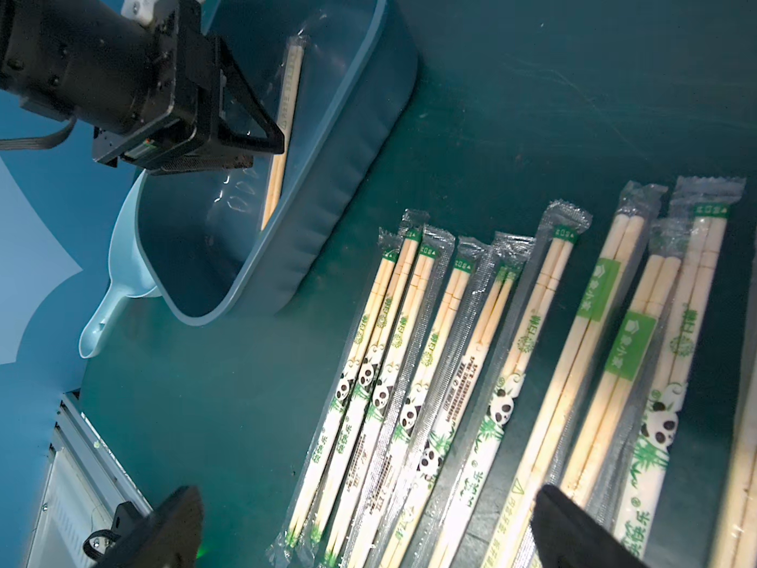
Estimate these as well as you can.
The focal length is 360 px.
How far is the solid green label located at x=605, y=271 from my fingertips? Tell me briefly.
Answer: The separation between the fingertips and the solid green label located at x=605, y=271 measures 6.1 inches.
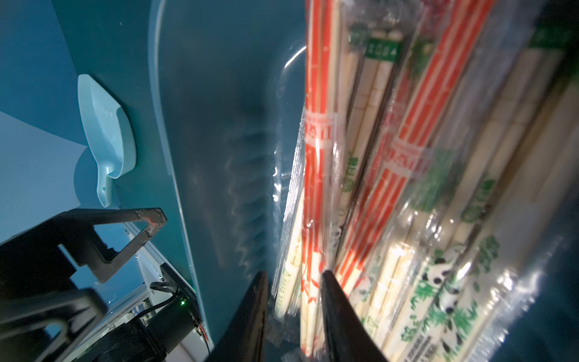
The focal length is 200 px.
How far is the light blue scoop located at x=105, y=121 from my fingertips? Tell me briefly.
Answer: The separation between the fingertips and the light blue scoop located at x=105, y=121 measures 16.3 inches.
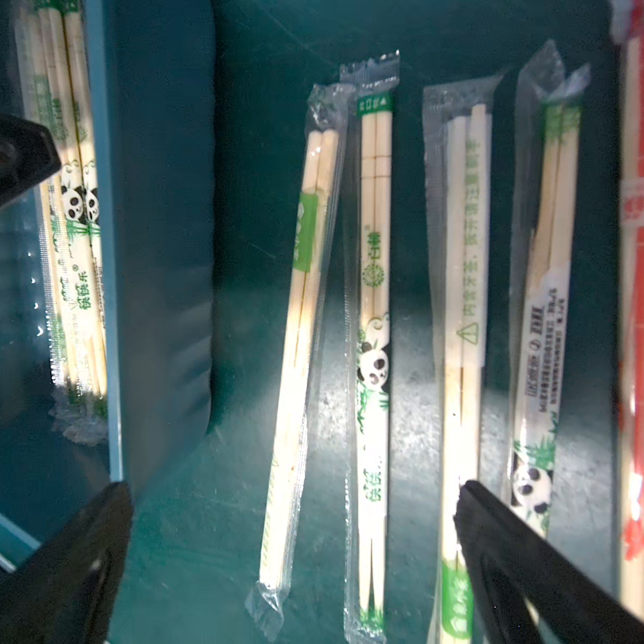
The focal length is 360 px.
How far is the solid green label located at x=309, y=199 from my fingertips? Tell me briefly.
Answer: The separation between the fingertips and the solid green label located at x=309, y=199 measures 3.9 inches.
